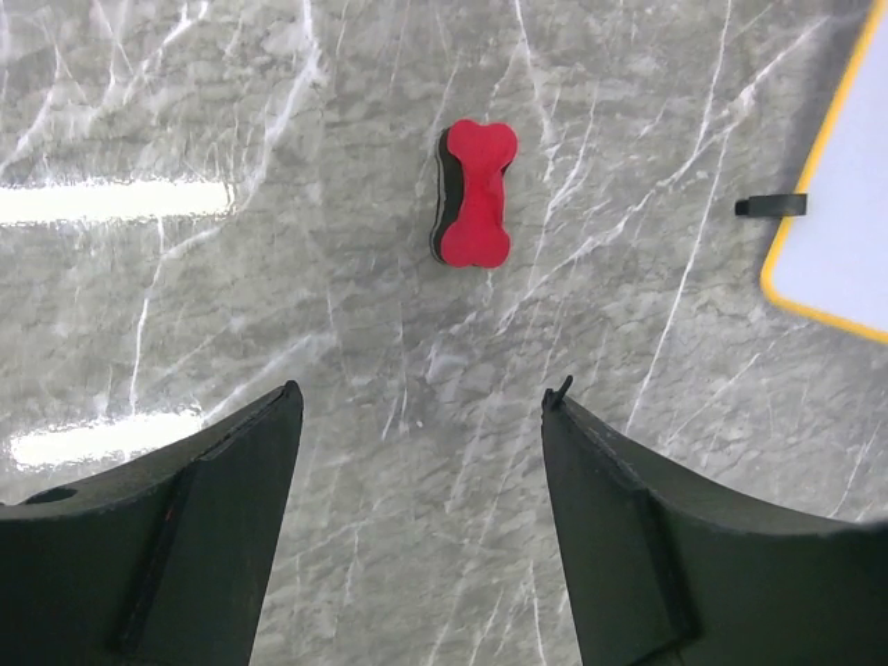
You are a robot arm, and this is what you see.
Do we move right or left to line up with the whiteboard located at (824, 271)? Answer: Right
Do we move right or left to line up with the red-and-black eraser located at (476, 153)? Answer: Right
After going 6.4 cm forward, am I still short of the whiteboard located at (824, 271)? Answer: Yes
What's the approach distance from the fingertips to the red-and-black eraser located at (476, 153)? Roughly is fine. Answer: ~6 in
